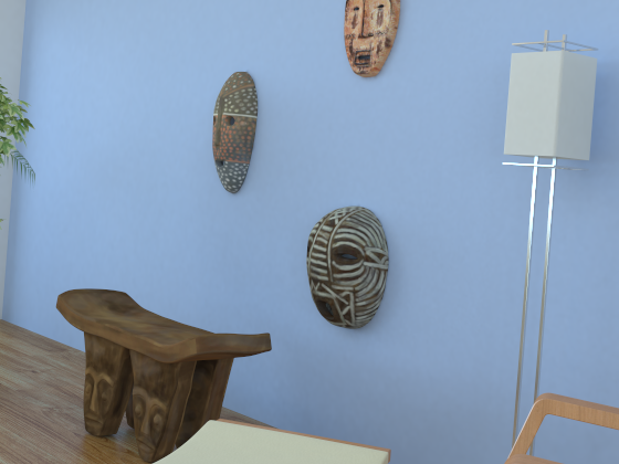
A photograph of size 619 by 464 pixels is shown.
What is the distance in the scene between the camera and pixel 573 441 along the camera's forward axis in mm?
3052

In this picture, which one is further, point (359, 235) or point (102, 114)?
point (102, 114)

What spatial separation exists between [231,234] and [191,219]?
0.31 meters

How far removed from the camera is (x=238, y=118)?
418cm

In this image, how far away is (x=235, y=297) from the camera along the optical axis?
4.29 meters

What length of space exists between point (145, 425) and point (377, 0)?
5.76ft

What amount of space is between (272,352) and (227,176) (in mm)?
785

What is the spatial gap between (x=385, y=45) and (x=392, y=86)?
0.50 feet

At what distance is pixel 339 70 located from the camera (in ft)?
12.6

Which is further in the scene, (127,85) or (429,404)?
(127,85)

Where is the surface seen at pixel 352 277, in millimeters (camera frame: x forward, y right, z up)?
(3581, 152, -165)

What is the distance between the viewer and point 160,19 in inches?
188

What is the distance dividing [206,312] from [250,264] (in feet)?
1.27

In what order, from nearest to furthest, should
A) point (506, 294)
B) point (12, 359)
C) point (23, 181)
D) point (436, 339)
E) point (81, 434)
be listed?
point (506, 294), point (436, 339), point (81, 434), point (12, 359), point (23, 181)

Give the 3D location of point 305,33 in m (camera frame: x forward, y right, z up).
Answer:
(3.98, -0.02, 0.81)

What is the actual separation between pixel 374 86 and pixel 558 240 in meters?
0.98

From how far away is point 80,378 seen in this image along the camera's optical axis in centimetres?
463

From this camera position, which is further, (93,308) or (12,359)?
(12,359)

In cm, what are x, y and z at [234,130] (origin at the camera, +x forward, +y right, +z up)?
(419, -32, 44)

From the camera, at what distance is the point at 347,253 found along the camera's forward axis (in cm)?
357

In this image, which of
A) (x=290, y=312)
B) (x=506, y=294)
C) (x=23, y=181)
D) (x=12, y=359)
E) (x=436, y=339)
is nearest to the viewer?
(x=506, y=294)

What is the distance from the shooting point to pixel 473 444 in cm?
333

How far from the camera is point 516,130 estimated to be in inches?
115
